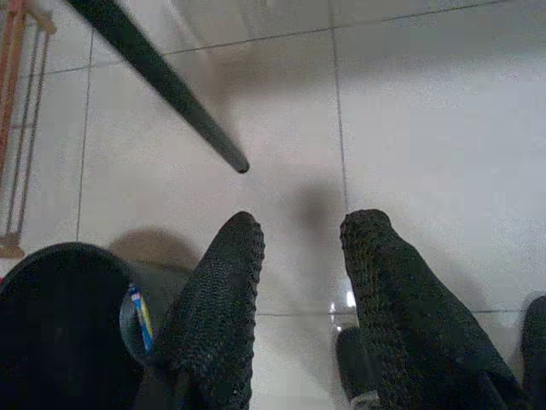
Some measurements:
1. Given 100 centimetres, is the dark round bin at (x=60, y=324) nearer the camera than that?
Yes.
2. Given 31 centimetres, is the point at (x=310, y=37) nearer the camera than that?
No.
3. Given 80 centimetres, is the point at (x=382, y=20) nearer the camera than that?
Yes.
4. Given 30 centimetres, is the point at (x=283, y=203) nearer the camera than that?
No.
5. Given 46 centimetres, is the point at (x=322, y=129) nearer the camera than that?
No.
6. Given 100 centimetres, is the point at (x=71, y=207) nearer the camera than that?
Yes.
